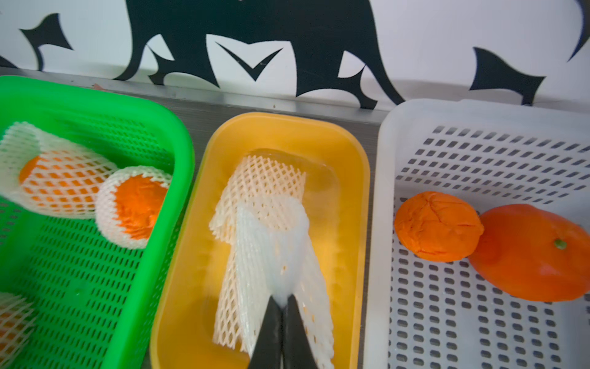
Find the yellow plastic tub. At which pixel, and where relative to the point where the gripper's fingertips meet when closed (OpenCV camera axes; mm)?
[351,152], offset (68, -82, 117)

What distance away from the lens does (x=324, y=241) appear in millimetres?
239

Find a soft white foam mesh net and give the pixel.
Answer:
(271, 236)

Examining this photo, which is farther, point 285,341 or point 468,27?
point 468,27

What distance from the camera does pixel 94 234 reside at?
0.827ft

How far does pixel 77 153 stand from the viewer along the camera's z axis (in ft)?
0.705

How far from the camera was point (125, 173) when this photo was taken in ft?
0.614

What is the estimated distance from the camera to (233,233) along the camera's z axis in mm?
206

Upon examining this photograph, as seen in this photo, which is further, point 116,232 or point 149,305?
point 116,232

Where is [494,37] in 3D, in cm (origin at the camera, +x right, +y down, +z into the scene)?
(21.3, -14.0, 20.8)

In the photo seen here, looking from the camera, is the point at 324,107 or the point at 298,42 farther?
the point at 324,107

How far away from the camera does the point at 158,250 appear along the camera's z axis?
154 mm

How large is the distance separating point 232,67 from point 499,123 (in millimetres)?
297

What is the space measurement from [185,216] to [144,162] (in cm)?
13.2

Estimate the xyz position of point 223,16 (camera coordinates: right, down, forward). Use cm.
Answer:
(-6.8, -17.9, 23.2)

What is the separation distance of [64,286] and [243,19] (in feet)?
1.151

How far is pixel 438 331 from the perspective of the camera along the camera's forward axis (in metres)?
0.210

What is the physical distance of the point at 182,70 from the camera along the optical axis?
0.310 meters

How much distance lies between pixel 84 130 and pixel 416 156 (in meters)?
0.368
